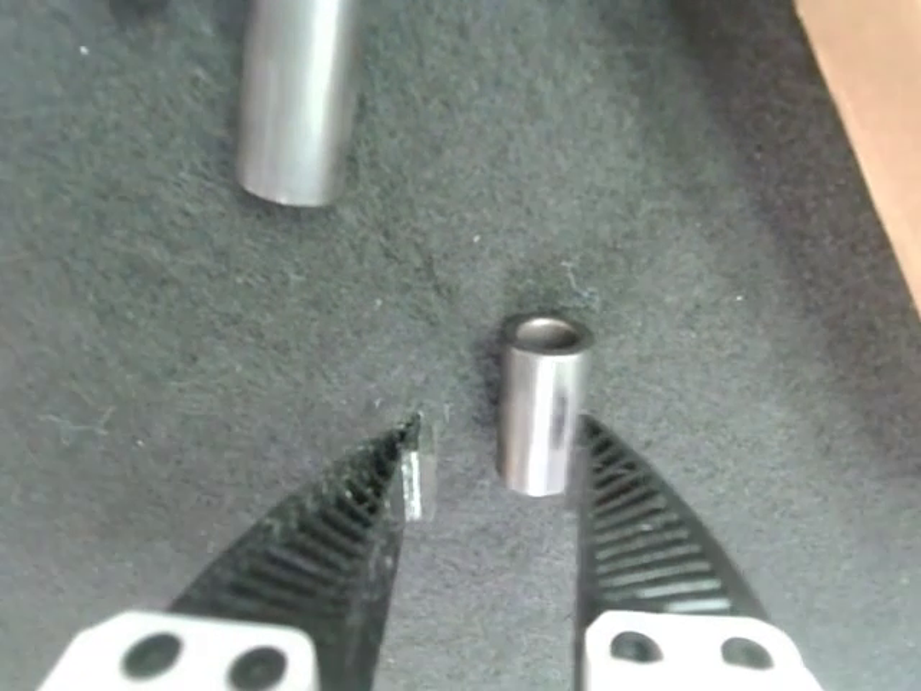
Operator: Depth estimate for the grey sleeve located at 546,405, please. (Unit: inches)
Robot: 5.3
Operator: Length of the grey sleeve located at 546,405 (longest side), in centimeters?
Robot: 4.0
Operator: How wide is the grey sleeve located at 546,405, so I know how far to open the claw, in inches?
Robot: 0.7
